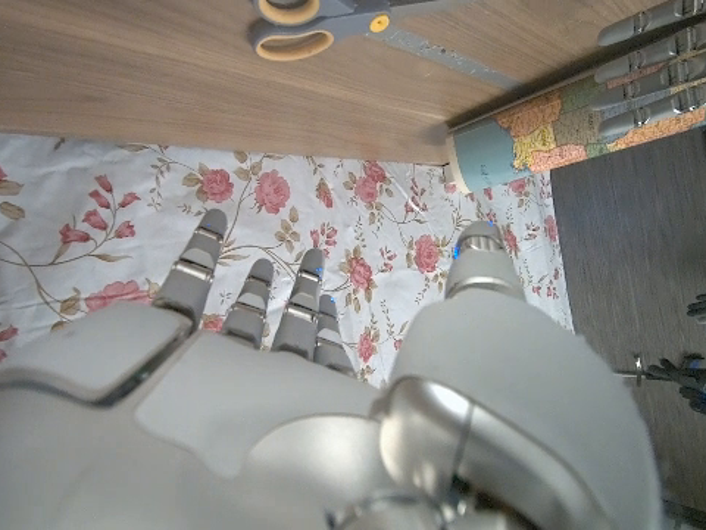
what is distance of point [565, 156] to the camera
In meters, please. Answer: 0.513 meters
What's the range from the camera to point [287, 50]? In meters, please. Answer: 0.296 meters
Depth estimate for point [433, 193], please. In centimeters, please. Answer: 80.0 centimeters
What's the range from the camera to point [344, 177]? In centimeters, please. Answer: 63.1 centimeters
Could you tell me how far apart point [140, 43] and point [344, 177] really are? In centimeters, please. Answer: 40.7 centimeters
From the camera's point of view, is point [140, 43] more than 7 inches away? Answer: yes
